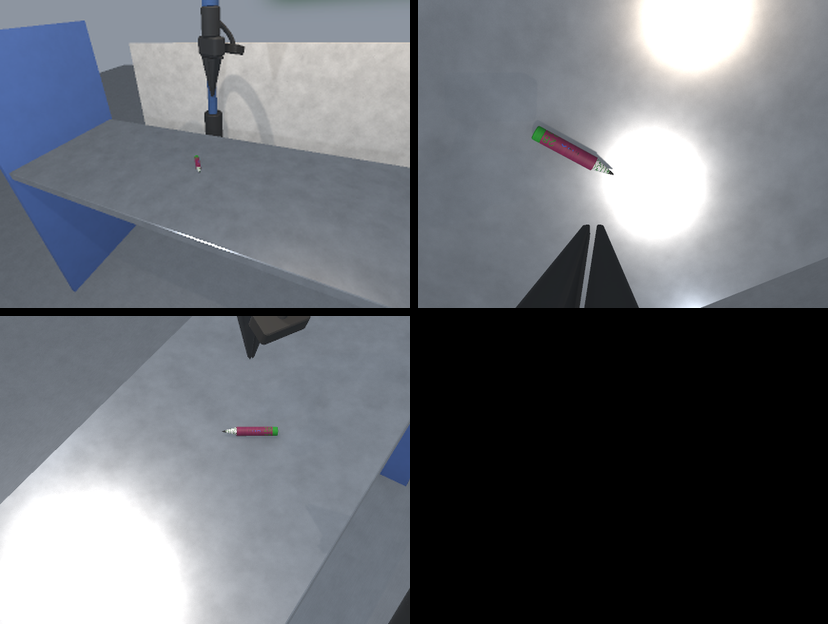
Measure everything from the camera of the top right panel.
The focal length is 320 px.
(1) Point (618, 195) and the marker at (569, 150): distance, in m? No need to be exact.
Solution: 0.09 m
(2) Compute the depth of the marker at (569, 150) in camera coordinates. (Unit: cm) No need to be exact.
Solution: 36 cm
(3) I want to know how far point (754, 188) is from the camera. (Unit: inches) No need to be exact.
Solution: 15 in
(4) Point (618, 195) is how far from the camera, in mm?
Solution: 393 mm
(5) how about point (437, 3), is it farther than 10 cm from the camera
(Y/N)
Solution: Y
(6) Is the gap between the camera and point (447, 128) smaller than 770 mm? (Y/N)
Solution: Y
